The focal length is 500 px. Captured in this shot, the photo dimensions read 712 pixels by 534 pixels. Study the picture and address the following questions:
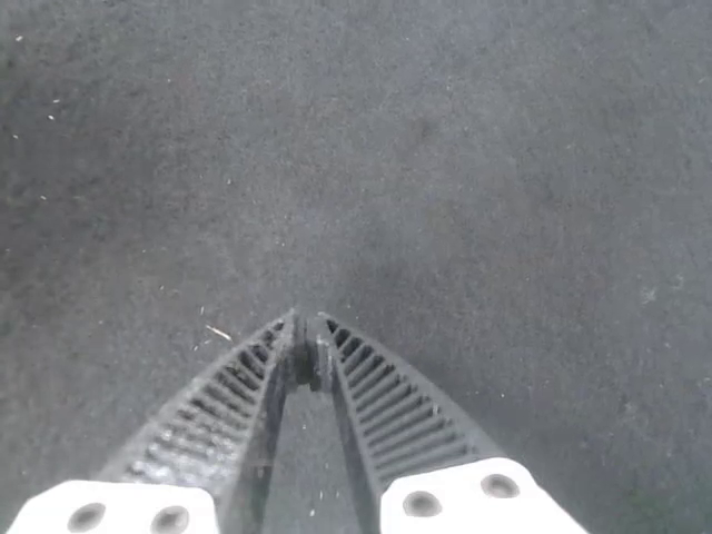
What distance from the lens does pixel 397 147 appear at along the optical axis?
0.168 meters

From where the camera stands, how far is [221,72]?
0.574 feet

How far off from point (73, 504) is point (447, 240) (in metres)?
0.121

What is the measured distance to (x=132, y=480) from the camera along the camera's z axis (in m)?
0.079

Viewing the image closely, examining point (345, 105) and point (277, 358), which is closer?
point (277, 358)

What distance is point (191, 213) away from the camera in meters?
0.165

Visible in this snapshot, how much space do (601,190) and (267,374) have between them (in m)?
0.123

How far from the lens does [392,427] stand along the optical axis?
0.302ft

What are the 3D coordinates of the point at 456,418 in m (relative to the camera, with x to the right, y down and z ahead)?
(0.019, 0.029, 0.092)

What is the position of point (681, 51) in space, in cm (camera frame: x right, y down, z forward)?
(11.4, -7.1, 17.3)

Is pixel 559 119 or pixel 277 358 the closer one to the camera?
pixel 277 358

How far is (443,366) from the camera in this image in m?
0.153

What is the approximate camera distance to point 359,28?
17.7cm

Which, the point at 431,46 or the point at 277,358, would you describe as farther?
the point at 431,46

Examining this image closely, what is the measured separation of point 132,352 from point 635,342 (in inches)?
6.03

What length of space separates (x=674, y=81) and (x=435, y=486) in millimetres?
165

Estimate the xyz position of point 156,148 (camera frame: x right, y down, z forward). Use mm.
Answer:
(-65, -37, 170)

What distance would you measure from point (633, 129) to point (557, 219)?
0.041 meters

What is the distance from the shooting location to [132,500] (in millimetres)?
73

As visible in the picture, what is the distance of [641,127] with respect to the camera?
0.550 ft

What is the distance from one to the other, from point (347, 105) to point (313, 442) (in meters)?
0.109
